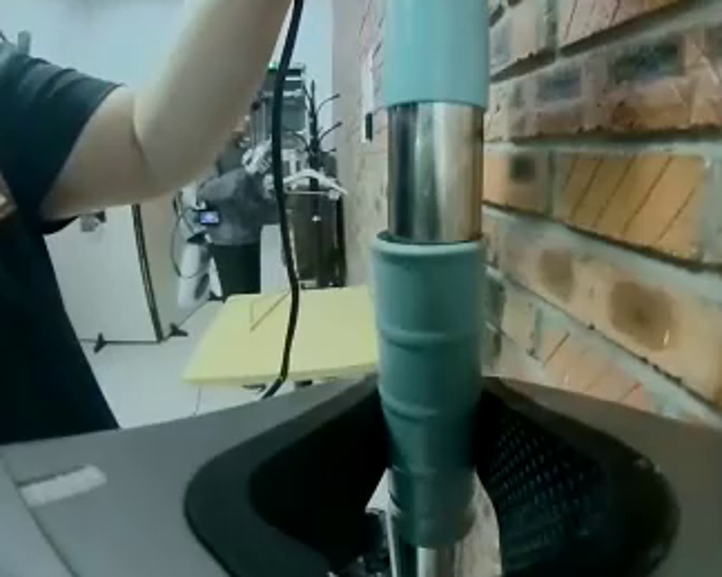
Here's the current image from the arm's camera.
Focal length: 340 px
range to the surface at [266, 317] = 133.3 cm
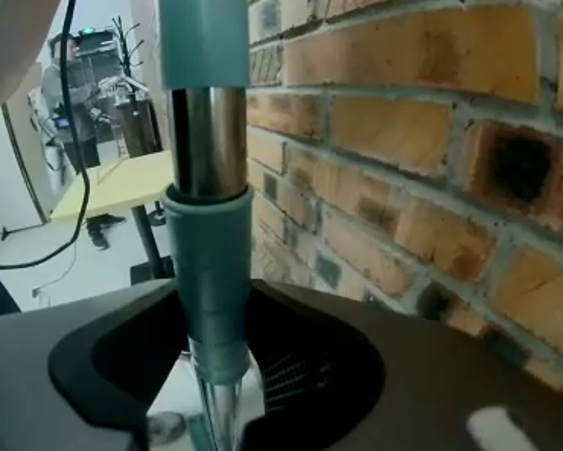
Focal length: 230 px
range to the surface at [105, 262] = 144.5 cm
